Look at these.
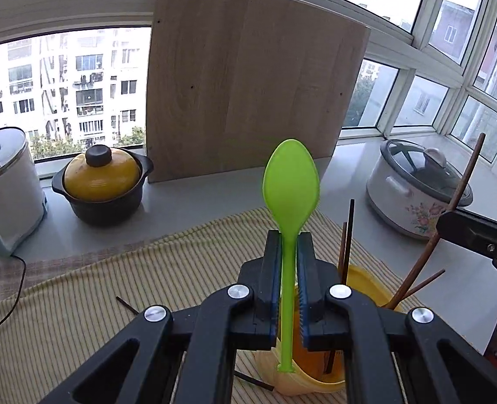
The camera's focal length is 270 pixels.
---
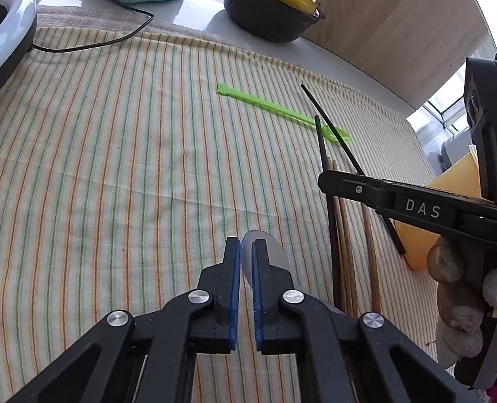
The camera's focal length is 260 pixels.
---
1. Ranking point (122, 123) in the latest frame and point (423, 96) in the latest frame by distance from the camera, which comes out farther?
point (423, 96) in the latest frame
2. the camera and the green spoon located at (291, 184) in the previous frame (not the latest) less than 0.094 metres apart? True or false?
False.
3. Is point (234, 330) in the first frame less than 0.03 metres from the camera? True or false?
False.
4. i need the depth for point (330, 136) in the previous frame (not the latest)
Somewhere near 0.741 metres.
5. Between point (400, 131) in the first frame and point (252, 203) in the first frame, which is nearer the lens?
The nearer one is point (252, 203) in the first frame.
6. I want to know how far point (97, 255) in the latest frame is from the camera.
Approximately 0.128 metres.
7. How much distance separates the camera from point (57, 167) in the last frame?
Close to 0.132 metres.
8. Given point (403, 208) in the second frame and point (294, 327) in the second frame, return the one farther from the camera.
That would be point (403, 208) in the second frame.
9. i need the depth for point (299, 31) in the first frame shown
About 0.482 metres.
